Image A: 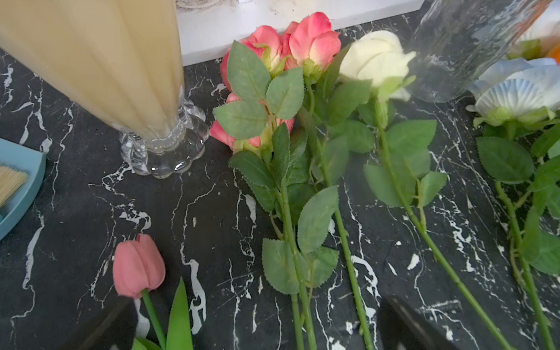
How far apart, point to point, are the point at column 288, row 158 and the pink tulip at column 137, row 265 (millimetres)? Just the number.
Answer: 138
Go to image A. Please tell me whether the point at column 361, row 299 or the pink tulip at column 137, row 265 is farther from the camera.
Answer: point at column 361, row 299
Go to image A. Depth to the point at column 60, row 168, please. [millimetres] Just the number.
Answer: 242
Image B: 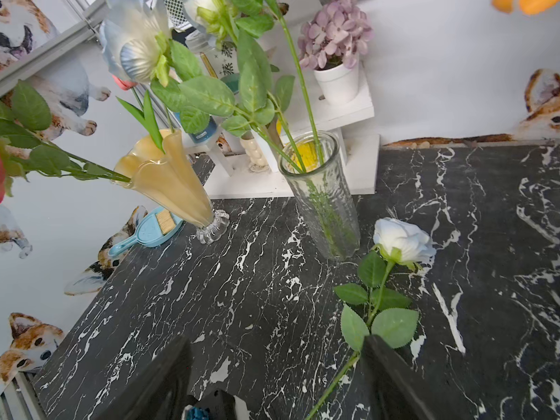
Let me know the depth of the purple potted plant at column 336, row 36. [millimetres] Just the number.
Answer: 306
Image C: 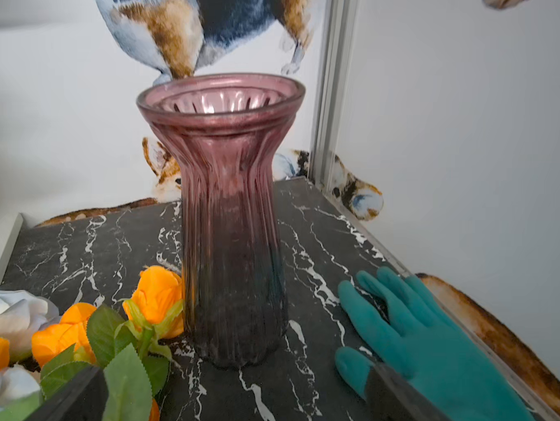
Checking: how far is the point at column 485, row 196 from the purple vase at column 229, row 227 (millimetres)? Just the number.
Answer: 278
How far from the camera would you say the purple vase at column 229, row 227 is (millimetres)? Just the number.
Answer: 180
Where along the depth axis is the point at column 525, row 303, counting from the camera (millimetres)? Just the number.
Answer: 302
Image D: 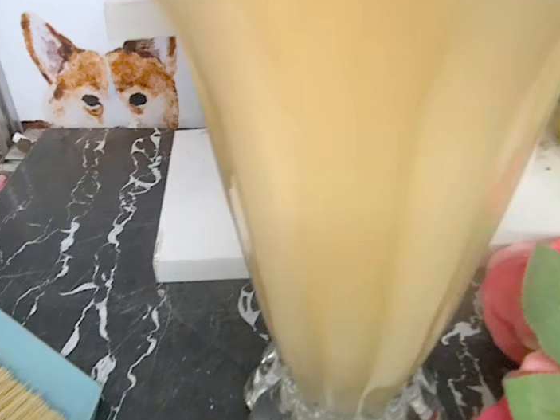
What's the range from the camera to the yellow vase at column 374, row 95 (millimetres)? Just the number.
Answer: 112
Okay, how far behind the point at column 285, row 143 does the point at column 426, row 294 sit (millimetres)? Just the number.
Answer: 37
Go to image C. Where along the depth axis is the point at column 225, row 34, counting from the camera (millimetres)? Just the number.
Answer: 413
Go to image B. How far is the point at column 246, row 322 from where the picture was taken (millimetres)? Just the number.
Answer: 405
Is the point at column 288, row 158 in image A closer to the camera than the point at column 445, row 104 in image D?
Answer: no
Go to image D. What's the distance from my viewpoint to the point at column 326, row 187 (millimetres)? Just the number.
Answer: 132
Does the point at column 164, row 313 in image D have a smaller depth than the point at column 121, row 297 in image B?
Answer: yes
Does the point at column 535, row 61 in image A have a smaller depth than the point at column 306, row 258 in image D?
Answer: no
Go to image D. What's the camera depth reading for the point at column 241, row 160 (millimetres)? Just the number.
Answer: 134
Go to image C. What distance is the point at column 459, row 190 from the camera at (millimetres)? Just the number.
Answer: 342
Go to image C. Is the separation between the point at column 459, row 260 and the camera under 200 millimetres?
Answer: no
